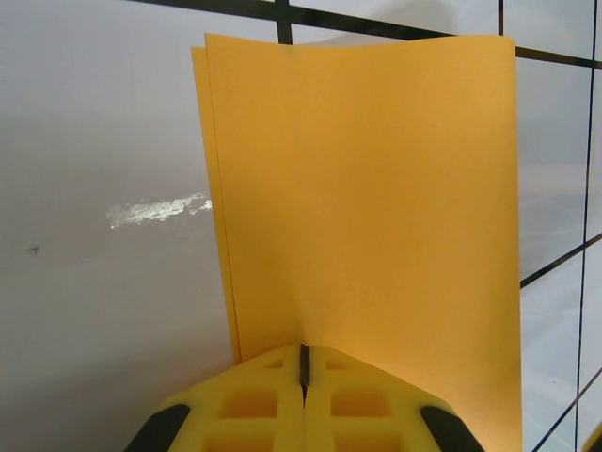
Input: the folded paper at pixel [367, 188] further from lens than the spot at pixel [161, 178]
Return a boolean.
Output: True
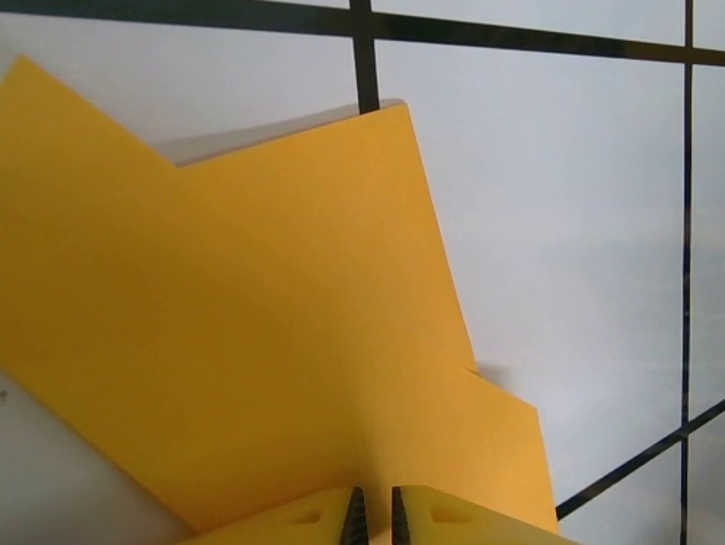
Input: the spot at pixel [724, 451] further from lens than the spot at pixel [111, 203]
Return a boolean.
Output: True
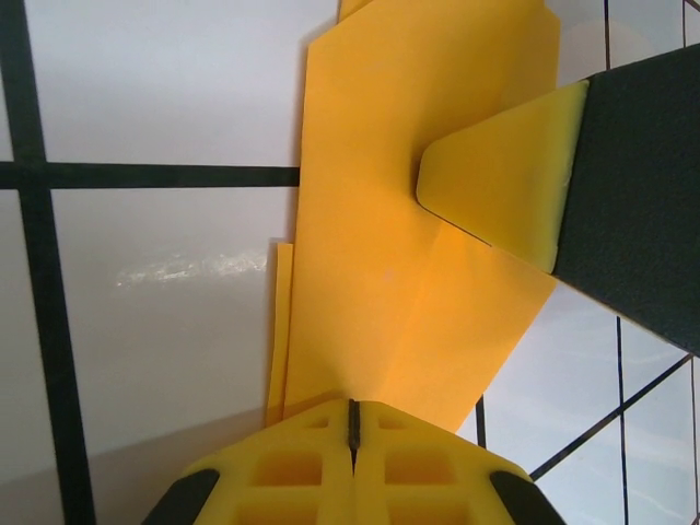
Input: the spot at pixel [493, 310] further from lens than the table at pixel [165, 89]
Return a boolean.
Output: True
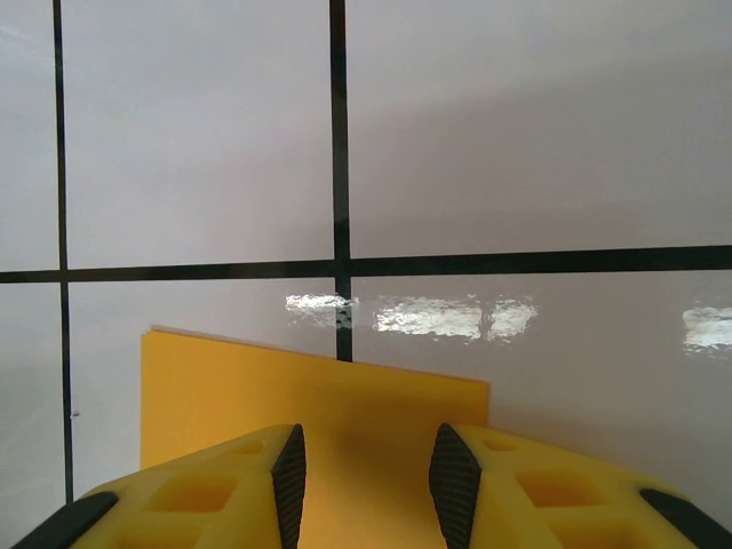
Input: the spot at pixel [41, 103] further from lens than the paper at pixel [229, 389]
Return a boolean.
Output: True
